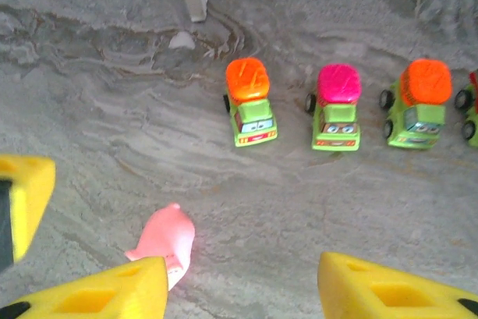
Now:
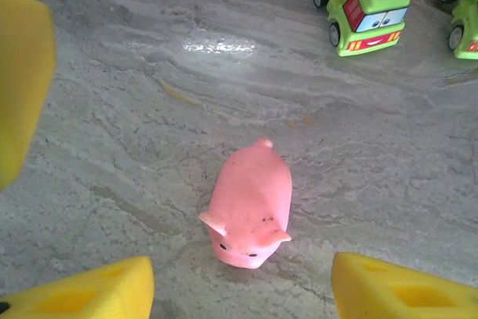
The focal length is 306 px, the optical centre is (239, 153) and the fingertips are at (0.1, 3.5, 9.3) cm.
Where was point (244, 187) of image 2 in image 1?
[157, 234]
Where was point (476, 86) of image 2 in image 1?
[329, 167]
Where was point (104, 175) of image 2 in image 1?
[73, 224]
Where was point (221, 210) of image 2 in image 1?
[141, 250]
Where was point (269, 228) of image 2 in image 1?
[170, 262]
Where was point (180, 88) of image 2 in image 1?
[131, 165]
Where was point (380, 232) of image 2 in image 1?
[257, 268]
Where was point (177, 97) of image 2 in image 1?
[129, 171]
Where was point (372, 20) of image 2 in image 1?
[250, 126]
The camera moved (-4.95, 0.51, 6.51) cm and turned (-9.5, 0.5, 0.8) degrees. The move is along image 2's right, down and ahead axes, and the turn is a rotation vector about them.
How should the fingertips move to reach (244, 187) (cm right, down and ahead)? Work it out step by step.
Match in image 1: (157, 234)
Lens distortion: small
Without the rotation = (157, 234) rotated by (9.5, -0.5, -0.8) degrees = (157, 183)
Disparity in x = 157 - 244 = -87 px
Pixels from centre = 157 - 239 = -82 px
Depth = (focal length * move right - pixels from centre * move ahead) / disparity = (306 * (-4.95) - (-82) * 6.51) / (-87) = (-1514.7 - (-533.82)) / (-87) = -980.88 / (-87) = 11.3 cm
Right of the camera = (x - centre x) * depth / focal length = (244 - 239) * 11.3 / 306 = 0.2 cm
Down from the camera = (y - centre y) * depth / focal length = (187 - 153) * 11.3 / 306 = 1.3 cm
Offset = (right, down, depth) - fingertips = (0.2, 1.3, 11.3) - (0.1, 3.5, 9.3) = (0.1, -2.2, 2.0) cm
Between the fingers? no
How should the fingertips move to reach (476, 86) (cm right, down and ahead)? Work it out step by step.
Match in image 1: (329, 167)
Lens distortion: small
Without the rotation = (329, 167) rotated by (9.5, -0.5, -0.8) degrees = (327, 115)
Disparity in x = 327 - 476 = -149 px
Pixels from centre = 327 - 239 = 88 px
Depth = (focal length * move right - pixels from centre * move ahead) / disparity = (306 * (-4.95) - 88 * 6.51) / (-149) = (-1514.7 - 572.88) / (-149) = -2087.58 / (-149) = 14.0 cm
Right of the camera ≈ 11.0 cm
Down from the camera ≈ -3.2 cm
Offset = (right, down, depth) - fingertips = (11.0, -3.2, 14.0) - (0.1, 3.5, 9.3) = (10.9, -6.7, 4.7) cm
Between the fingers? no
